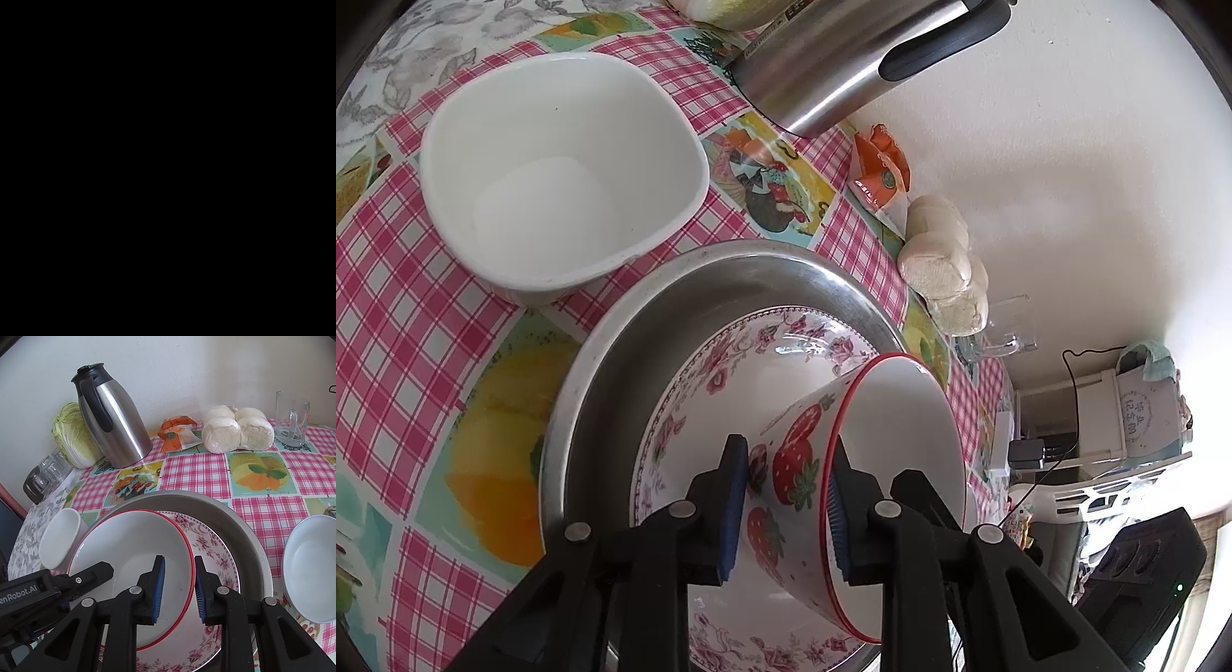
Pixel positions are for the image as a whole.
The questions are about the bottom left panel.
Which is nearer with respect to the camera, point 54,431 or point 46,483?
point 54,431

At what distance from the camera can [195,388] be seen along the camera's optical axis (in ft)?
1.218

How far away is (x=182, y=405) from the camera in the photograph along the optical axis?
42.3 centimetres

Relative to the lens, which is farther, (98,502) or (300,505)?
(98,502)

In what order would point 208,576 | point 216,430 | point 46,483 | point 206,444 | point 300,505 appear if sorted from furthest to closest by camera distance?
point 46,483, point 206,444, point 216,430, point 300,505, point 208,576

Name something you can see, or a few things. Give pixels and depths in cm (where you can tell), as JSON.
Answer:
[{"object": "checked tablecloth", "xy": [271, 517], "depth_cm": 18.8}, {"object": "grey bowl", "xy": [323, 574]}]

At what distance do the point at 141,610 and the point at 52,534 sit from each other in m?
0.280

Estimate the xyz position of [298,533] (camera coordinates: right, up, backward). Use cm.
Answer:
(13.1, -2.6, -11.9)

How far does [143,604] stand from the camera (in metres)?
0.067

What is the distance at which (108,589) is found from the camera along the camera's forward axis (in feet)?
0.463

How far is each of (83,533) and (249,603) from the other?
0.226 meters

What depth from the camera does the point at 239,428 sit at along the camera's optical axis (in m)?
0.247

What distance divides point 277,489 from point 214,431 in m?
0.149

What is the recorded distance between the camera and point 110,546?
0.152 meters

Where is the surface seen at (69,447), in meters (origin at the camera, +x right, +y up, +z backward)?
(-0.275, 0.162, -0.362)

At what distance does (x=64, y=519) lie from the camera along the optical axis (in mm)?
257

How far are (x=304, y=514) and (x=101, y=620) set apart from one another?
0.864 ft

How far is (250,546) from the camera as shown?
0.401 ft
